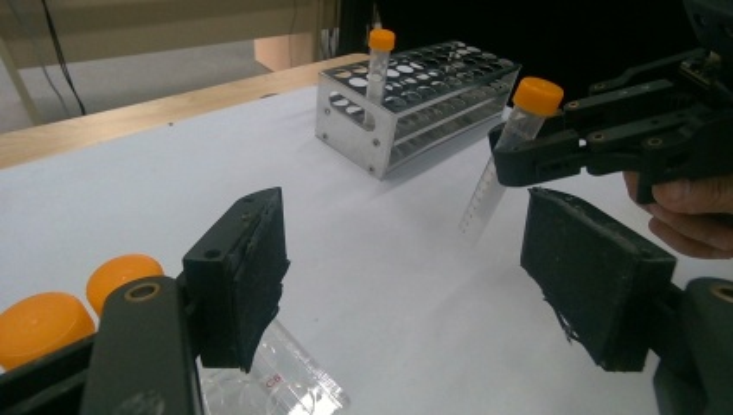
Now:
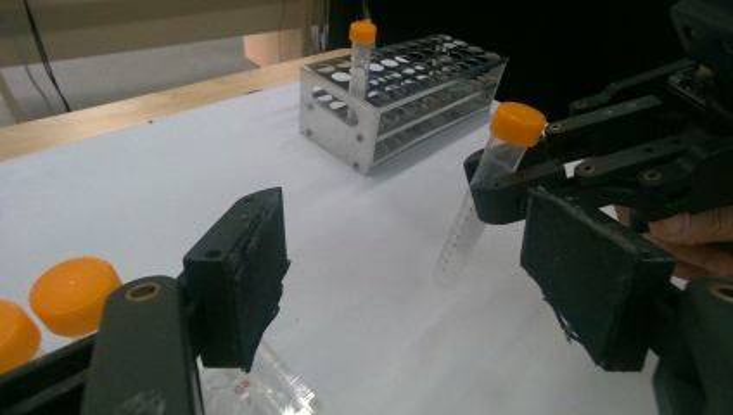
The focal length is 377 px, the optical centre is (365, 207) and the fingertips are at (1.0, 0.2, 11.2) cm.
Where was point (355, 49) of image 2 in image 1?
[373, 55]
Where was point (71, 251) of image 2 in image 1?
[93, 251]
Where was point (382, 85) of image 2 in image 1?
[399, 91]
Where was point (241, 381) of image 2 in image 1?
[272, 375]
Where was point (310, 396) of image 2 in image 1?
[338, 390]
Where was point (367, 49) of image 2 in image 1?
[385, 56]
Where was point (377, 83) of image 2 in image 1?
[392, 89]
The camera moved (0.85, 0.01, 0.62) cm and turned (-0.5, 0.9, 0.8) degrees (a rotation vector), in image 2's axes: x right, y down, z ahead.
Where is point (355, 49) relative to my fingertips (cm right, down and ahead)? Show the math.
Match in image 1: (373, 55)
Lens distortion: small
Corrected for the turn = (373, 55) rotated by (0.5, -0.9, -0.8) degrees = (365, 51)
Parallax in x = 365 - 355 = 10 px
Pixels from centre = 365 - 365 = 0 px
Depth = (focal length × move right - pixels from centre × move ahead) / parallax = (377 × 0.85 - 0 × 0.62) / 10 = (320.45 - 0) / 10 = 320.45 / 10 = 32.0 cm
Right of the camera = (x - centre x) × depth / focal length = (355 - 365) × 32.0 / 377 = -0.8 cm
Down from the camera = (y - centre y) × depth / focal length = (49 - 207) × 32.0 / 377 = -13.4 cm
From the fingertips = (right, down, depth) - fingertips = (-0.8, -13.4, 32.0) - (1.0, 0.2, 11.2) = (-1.8, -13.6, 20.8) cm
Between the fingers? no
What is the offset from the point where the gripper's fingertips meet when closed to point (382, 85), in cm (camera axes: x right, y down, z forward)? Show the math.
Match in image 1: (399, 91)
Lens distortion: small
Corrected for the turn = (399, 91) rotated by (0.5, -0.9, -0.8) degrees = (391, 87)
Parallax in x = 391 - 382 = 9 px, too small to triangulate
Depth ≈ 34.9 cm
Right of the camera = (x - centre x) × depth / focal length = (382 - 365) × 34.9 / 377 = 1.6 cm
Down from the camera = (y - centre y) × depth / focal length = (85 - 207) × 34.9 / 377 = -11.3 cm
From the fingertips = (right, down, depth) - fingertips = (1.6, -11.3, 34.9) - (1.0, 0.2, 11.2) = (0.6, -11.5, 23.7) cm
Between the fingers? no
